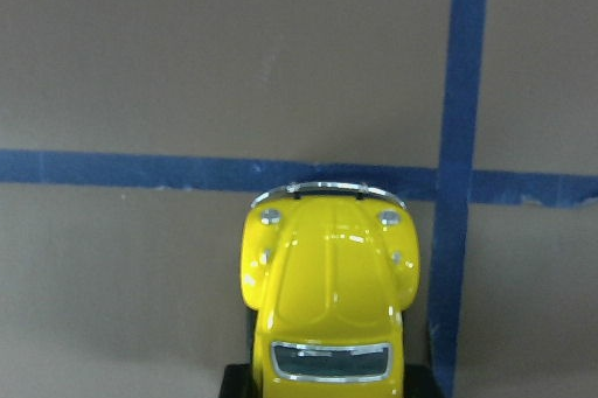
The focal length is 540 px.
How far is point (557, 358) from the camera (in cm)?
16.6
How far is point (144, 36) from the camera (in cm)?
15.6
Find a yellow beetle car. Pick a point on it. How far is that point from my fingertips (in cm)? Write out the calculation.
Where the fingertips would meet: pixel (325, 397), depth ≈ 16.0 cm
Yellow beetle car: pixel (331, 262), depth ≈ 13.4 cm
Forward = object depth - fingertip depth = 13.4 - 16.0 = -2.6 cm
Right of the fingertips ≈ -0.1 cm
Down from the fingertips ≈ -4.3 cm
Straight-line distance = √(forward² + right² + down²) = √((-2.6)² + (-0.1)² + (-4.3)²) = 5.0 cm
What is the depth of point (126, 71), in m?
0.157
